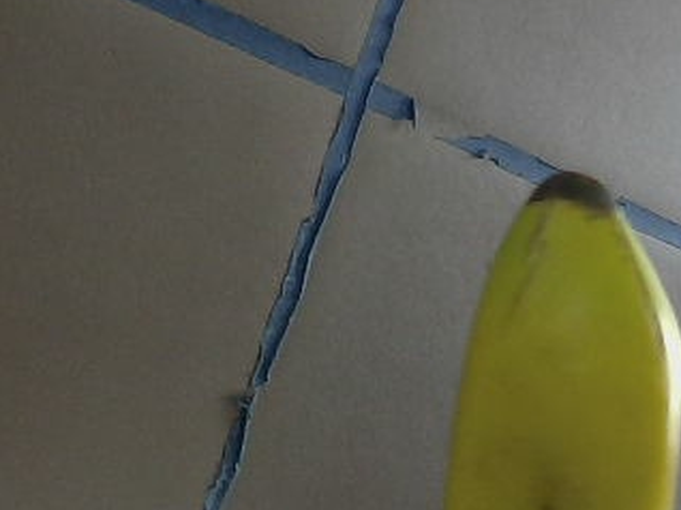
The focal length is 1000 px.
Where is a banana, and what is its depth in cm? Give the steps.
Position in the image: (562, 478)
Edges: (459, 398), (680, 426)
Apparent span = √((680 − 459)² + (426 − 398)²) = 223 px
Physical span ≈ 2.8 cm
Depth = focal length × physical span / apparent span = 1000 × 2.8 / 223 = 12.6 cm
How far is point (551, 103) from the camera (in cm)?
39.7
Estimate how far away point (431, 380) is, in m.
0.366
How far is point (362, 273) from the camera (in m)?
0.346
